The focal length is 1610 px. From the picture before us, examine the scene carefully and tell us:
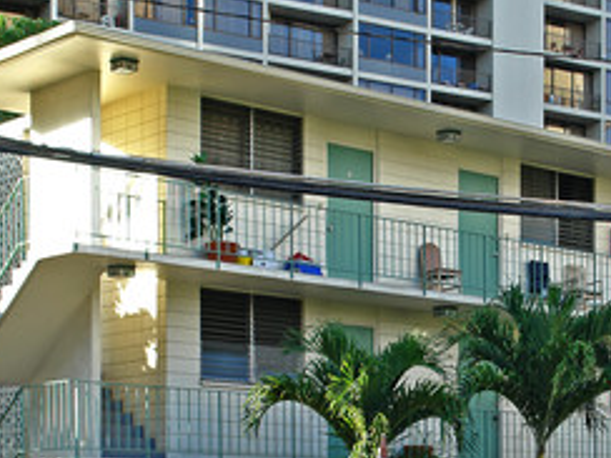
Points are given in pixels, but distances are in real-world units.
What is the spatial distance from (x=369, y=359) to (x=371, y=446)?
49.7 inches

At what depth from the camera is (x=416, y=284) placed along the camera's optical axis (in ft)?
83.5

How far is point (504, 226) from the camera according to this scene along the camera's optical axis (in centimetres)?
2782

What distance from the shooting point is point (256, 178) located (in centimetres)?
1612

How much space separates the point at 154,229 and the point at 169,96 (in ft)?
6.89

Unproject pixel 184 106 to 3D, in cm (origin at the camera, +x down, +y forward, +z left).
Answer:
(-178, 2390, 175)

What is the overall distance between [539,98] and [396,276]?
44230 mm

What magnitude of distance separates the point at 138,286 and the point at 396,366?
16.7 ft

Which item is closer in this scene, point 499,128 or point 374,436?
point 374,436

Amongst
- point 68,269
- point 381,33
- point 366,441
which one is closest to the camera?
point 366,441

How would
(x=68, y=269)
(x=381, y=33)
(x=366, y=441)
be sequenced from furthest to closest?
(x=381, y=33), (x=68, y=269), (x=366, y=441)

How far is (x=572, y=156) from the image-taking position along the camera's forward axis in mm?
27908

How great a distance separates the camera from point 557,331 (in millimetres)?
21160

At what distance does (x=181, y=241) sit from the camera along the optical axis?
23.0 m

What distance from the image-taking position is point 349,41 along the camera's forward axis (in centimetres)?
6476

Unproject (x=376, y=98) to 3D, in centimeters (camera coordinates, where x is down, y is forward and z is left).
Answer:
(-195, 2436, -108)

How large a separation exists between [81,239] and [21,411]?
2.81 meters

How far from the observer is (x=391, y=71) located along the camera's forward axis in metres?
65.6

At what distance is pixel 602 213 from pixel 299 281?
735cm

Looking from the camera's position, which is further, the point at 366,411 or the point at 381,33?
the point at 381,33

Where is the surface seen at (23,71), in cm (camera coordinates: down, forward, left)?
(-226, 2398, 405)

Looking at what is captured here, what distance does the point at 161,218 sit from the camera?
22.7 m
